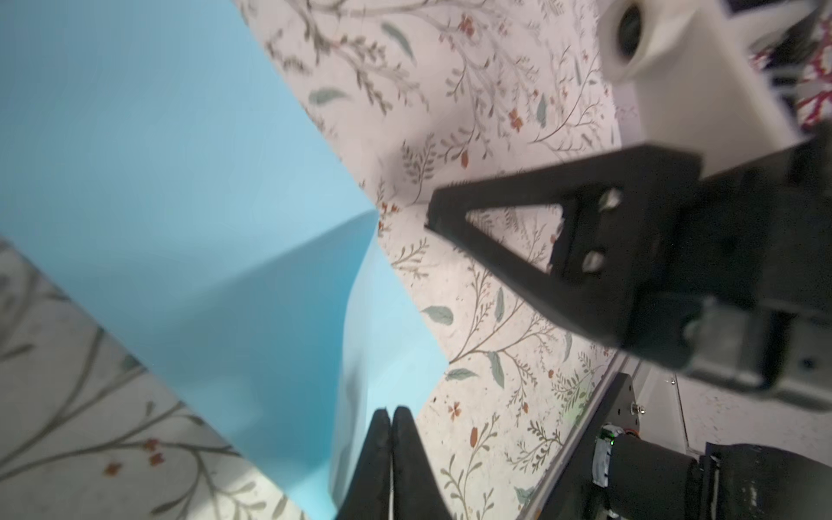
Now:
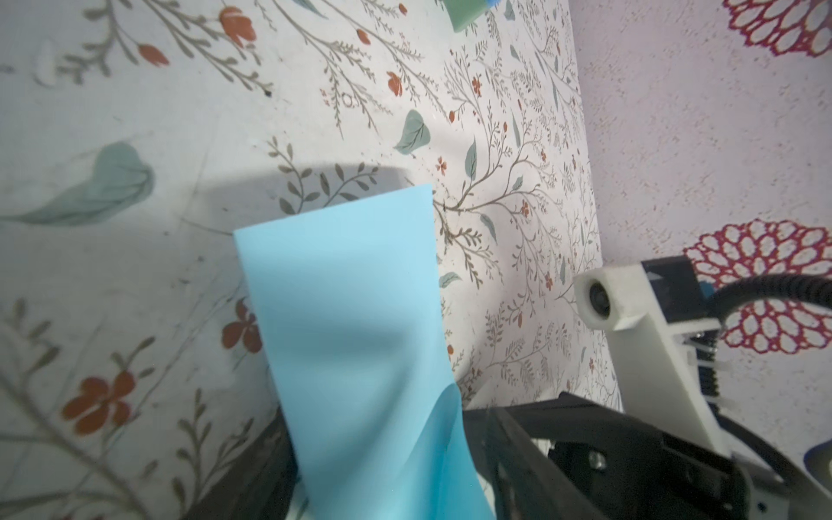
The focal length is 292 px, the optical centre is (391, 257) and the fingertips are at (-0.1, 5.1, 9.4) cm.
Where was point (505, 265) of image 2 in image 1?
[432, 92]
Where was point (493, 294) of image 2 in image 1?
[412, 123]
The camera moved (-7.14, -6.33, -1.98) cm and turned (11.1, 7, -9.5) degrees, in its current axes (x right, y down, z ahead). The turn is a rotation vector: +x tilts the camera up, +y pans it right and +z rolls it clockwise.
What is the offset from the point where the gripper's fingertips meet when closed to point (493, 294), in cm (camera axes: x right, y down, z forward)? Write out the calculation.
Same point in image 1: (412, 123)
Lens distortion: small, but non-square pixels can throw off triangulation
Depth by eye ≈ 20.6 cm
Right of the camera = (x − centre x) × depth / focal length = (493 − 391) × 20.6 / 292 = 7.2 cm
Down from the camera = (y − centre y) × depth / focal length = (294 − 257) × 20.6 / 292 = 2.6 cm
From the fingertips = (right, down, depth) − fingertips = (7.2, 2.6, 20.6) − (-0.1, 5.1, 9.4) = (7.3, -2.5, 11.2) cm
Between the fingers? no
